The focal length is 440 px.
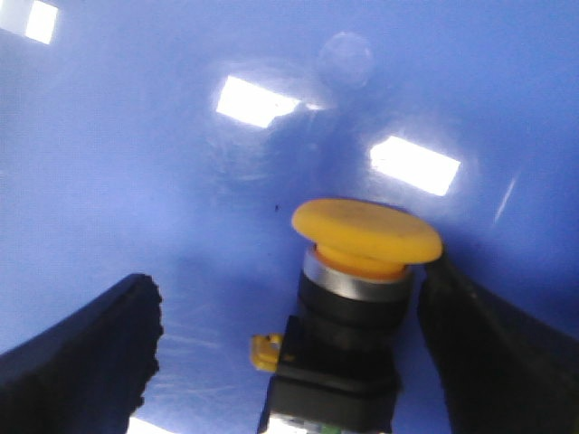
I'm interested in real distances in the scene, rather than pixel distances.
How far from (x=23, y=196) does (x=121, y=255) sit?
3.7cm

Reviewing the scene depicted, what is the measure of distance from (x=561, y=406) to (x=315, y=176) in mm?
87

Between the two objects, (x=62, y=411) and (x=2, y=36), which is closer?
(x=62, y=411)

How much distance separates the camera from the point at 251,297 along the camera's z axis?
14.3 centimetres

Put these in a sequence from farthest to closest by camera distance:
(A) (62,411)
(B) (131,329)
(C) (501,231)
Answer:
1. (C) (501,231)
2. (B) (131,329)
3. (A) (62,411)

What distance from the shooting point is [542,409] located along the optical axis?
6.7cm

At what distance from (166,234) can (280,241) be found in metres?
0.04

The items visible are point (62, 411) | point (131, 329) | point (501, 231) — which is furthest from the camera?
point (501, 231)

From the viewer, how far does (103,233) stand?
0.476 ft

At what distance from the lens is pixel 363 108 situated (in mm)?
133

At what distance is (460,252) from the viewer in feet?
0.44

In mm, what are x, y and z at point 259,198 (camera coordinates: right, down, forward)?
(-10, 0, 139)

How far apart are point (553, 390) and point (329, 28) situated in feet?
0.35

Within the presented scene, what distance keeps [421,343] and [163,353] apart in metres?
0.08

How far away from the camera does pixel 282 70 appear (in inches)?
5.28

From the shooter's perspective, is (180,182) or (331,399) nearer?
(331,399)

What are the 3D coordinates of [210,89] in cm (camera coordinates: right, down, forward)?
(-2.5, -3.3, 13.7)

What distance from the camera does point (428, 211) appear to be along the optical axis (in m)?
0.13

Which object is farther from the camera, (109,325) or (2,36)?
(2,36)

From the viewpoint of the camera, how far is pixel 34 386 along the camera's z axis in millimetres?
65

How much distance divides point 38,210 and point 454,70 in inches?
5.41

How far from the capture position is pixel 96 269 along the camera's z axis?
0.15 meters

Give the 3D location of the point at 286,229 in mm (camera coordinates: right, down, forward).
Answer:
(-1, 10, 139)
